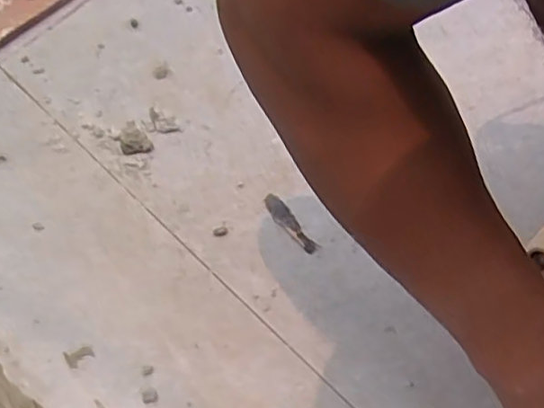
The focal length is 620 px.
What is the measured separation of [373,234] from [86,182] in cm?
34.6

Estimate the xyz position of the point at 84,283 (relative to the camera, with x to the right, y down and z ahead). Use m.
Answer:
(-0.155, 0.067, 0.525)

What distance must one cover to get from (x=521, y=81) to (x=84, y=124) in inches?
16.03

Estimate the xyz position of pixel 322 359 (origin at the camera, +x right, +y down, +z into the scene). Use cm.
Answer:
(4.0, 12.4, 48.1)

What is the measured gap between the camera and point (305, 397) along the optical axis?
18.45 inches

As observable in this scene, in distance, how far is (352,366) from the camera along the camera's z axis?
0.48 m

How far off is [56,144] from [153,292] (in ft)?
0.56

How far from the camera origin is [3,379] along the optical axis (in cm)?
49.6

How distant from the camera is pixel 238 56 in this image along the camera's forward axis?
11.48 inches

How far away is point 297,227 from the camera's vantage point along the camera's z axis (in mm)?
537

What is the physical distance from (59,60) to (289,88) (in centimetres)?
42.3

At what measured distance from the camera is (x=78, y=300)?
519mm

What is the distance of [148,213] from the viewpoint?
1.810 ft

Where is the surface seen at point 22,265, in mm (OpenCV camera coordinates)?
(-206, 53, 535)

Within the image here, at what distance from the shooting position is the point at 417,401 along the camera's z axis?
458 mm

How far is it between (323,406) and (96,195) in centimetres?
26.8

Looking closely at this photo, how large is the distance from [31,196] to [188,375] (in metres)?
0.21

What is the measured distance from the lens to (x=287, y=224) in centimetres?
53.8
